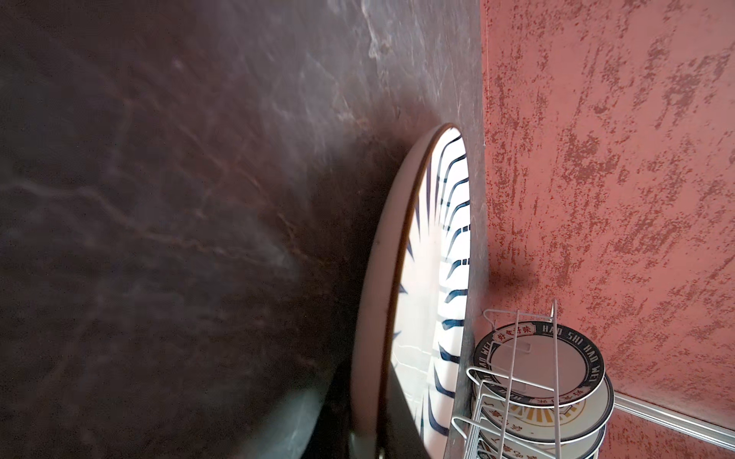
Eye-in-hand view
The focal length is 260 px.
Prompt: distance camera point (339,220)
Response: Point (339,220) appears at a camera distance of 9.7 centimetres.

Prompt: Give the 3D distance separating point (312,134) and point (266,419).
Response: Going straight from point (312,134) to point (266,419) covers 8.3 centimetres.

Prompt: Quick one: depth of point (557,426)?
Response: Looking through the camera, point (557,426) is about 29.5 centimetres away.

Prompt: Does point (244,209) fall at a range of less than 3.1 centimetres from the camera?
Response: no

